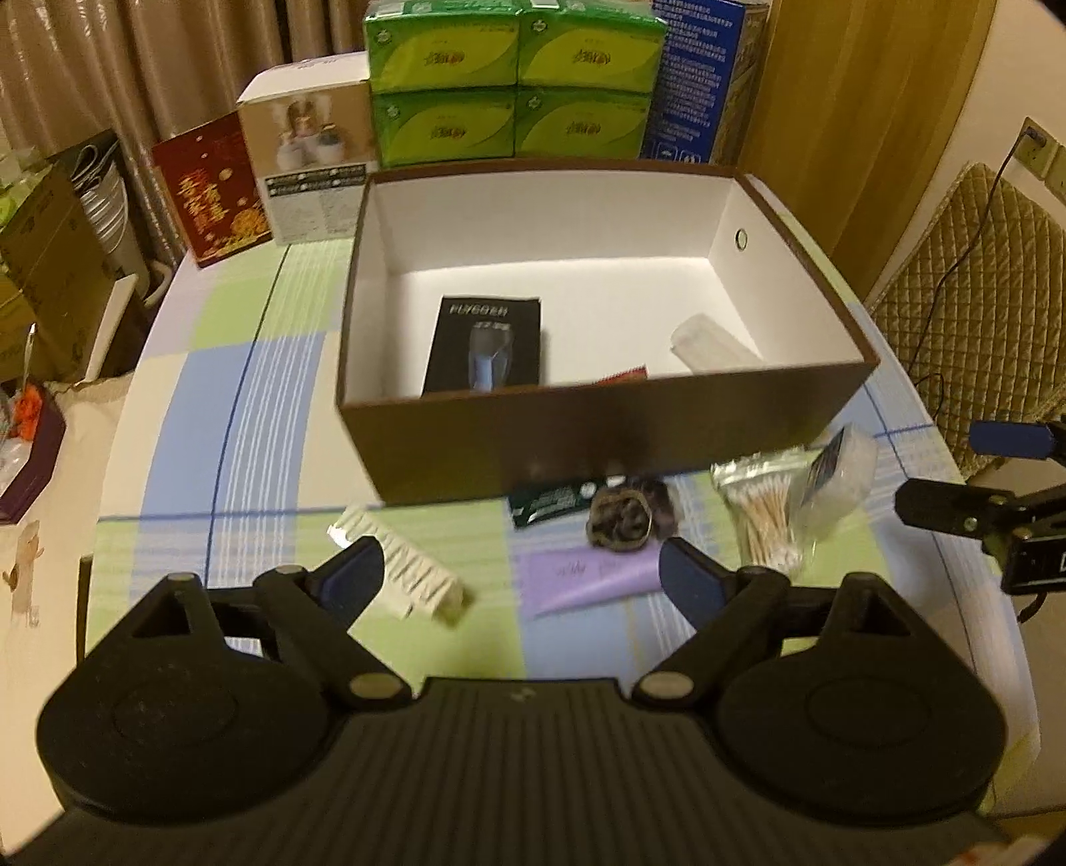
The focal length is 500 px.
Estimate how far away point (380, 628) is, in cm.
29.2
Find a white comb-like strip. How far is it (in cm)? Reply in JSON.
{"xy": [420, 584], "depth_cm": 26.8}
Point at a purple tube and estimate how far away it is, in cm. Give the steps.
Position in the image: (579, 575)
Edge pixels: (586, 546), (592, 604)
Size in the image = √((592 - 586)² + (604 - 546)²) = 58 px
Actual size ≈ 3.8 cm
Depth = focal length · actual size / size in the image = 500 · 3.8 / 58 = 32.8 cm
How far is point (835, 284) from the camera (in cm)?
50.6
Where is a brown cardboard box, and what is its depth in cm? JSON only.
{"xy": [623, 250], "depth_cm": 48.4}
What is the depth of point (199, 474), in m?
0.340
